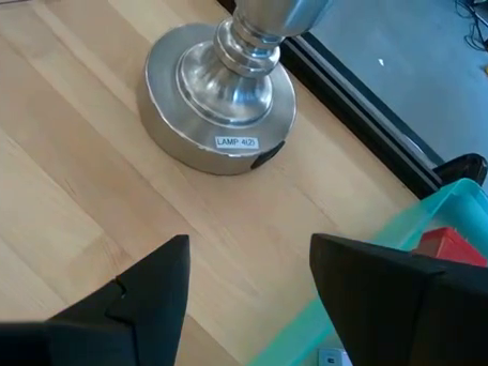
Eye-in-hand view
fingertip-to-red block lateral offset = right: 0.158m
fingertip plane to the red block = 0.137m
